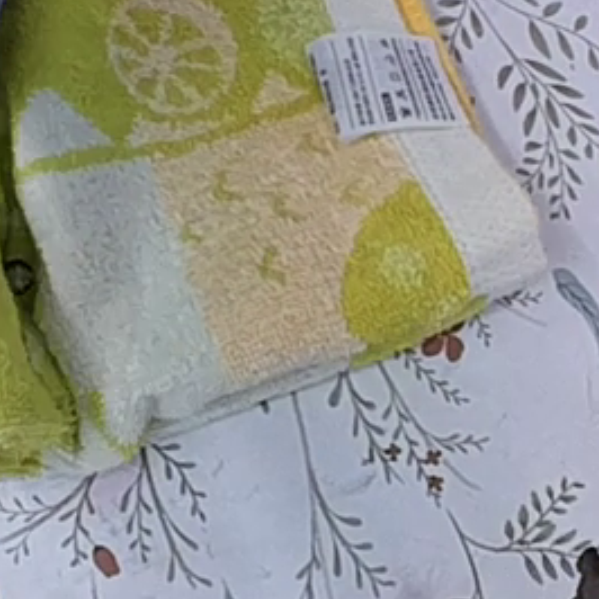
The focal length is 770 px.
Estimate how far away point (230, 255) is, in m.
0.17
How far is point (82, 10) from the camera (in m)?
0.19
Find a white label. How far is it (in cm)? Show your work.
Position in the image: (383, 82)
Edge pixels: (322, 89), (447, 74)
Apparent size = √((447 − 322)² + (89 − 74)²) = 126 px
Physical size ≈ 3.2 cm
Distance = focal length × physical size / apparent size = 770 × 3.2 / 126 = 19.6 cm
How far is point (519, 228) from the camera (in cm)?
17.1
